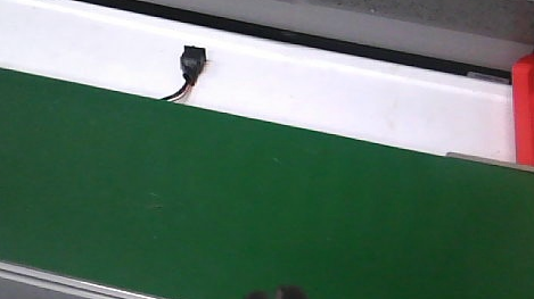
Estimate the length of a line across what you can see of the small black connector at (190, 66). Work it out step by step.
Real size ~ 3.3 cm
Opposite edges: (185, 80), (197, 48)
Apparent size = sqrt((197 - 185)**2 + (80 - 48)**2) = 34 px
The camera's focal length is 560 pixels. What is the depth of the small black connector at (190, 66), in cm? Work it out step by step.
Depth = focal length * real size / apparent size = 560 * 3.3 / 34 = 54.4 cm
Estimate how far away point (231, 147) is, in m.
0.368
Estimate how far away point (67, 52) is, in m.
0.517
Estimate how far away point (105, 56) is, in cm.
51.6
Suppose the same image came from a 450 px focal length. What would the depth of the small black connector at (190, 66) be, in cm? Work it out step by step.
Depth = focal length * real size / apparent size = 450 * 3.3 / 34 = 43.7 cm
